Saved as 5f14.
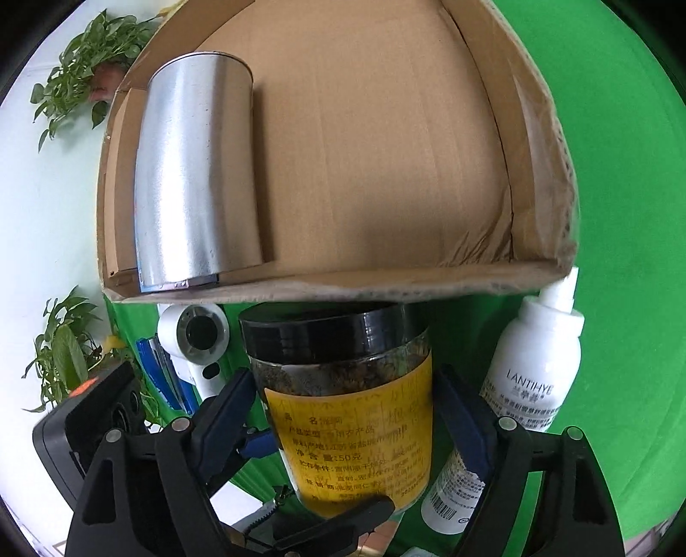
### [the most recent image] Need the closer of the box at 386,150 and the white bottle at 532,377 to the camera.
The white bottle

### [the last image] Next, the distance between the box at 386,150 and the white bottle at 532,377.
About 137 millimeters

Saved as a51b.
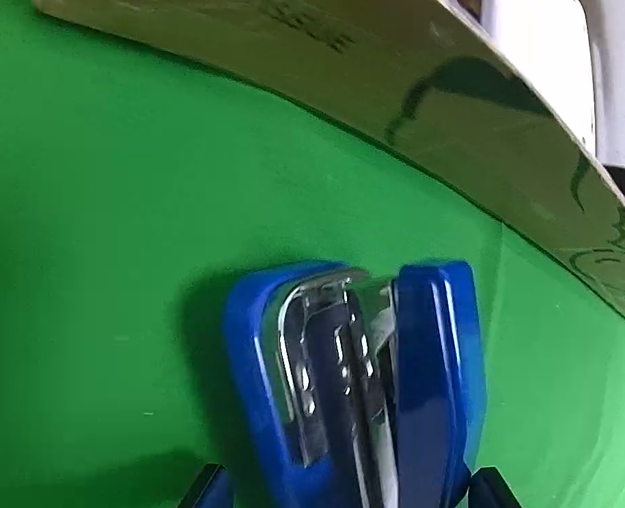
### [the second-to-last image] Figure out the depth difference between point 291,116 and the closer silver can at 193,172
About 33 millimeters

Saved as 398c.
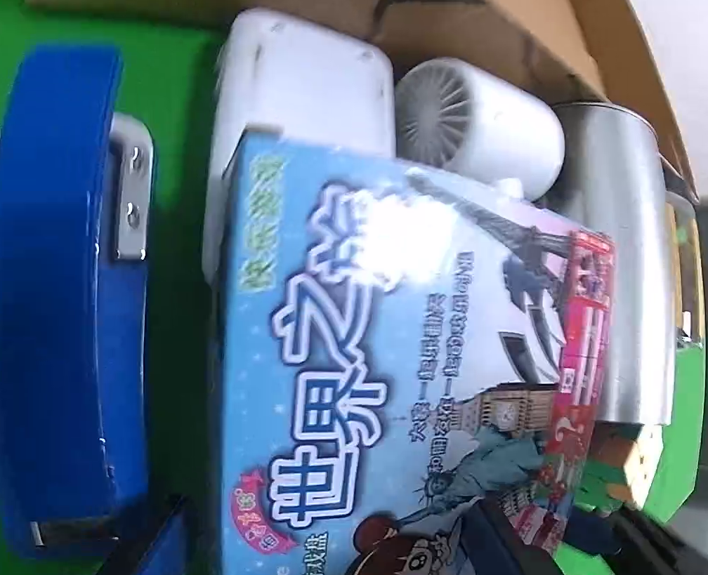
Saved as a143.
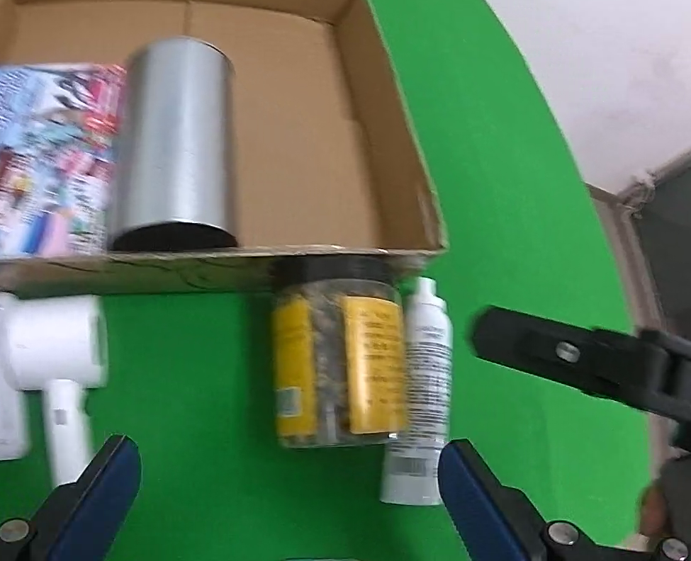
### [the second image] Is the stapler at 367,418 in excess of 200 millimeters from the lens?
No

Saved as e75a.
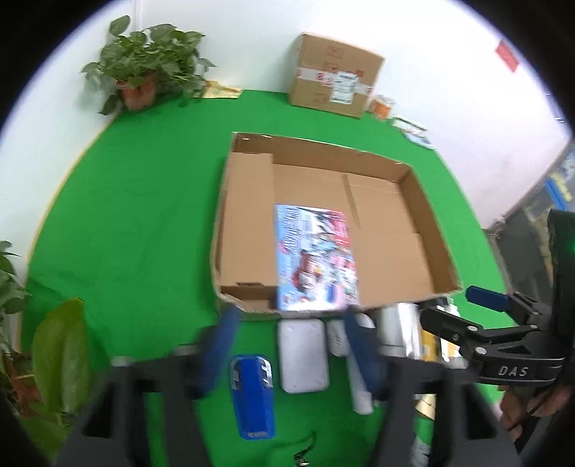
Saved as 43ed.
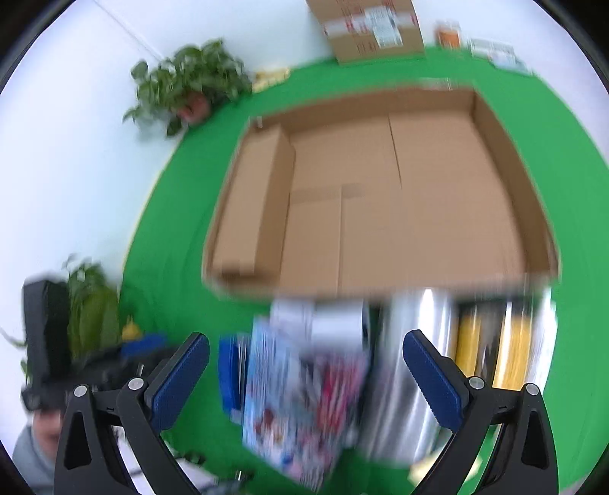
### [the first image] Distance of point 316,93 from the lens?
About 143 millimeters

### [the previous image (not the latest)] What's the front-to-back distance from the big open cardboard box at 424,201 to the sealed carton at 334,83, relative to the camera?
About 167 millimeters

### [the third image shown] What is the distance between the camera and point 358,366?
About 98 millimeters

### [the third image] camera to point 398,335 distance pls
About 102 millimeters

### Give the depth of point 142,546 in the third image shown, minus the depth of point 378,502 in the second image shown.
-21 millimeters

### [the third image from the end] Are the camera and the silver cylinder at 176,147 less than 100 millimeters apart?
No

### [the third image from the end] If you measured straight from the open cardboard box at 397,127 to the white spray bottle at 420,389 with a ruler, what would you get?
About 201 millimeters

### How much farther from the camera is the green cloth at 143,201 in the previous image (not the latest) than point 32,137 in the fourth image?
176 millimeters

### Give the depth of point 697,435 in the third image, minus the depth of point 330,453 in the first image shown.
358 millimeters

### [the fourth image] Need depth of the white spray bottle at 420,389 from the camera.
About 267 millimeters

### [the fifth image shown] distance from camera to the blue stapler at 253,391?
About 228 millimeters

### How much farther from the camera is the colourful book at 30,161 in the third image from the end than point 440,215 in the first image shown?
71 millimeters

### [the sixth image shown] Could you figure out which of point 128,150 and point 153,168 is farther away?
Point 153,168

